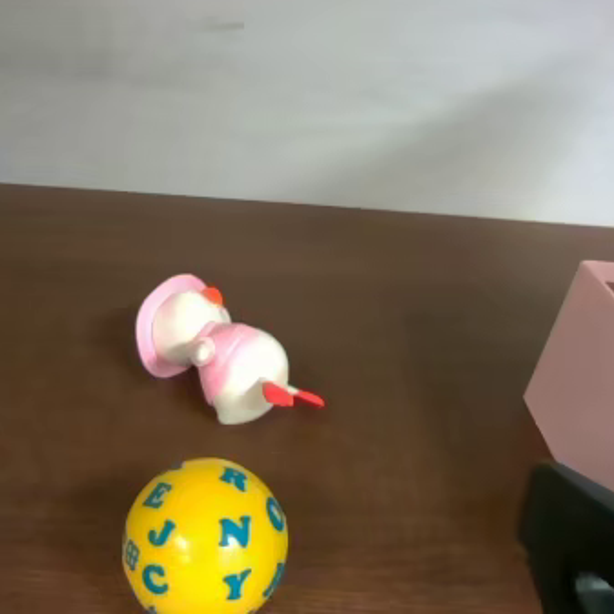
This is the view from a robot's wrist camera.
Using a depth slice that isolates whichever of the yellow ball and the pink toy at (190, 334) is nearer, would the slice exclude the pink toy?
yes

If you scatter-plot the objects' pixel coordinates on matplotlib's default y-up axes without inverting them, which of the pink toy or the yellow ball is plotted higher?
the yellow ball

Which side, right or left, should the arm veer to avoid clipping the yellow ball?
right

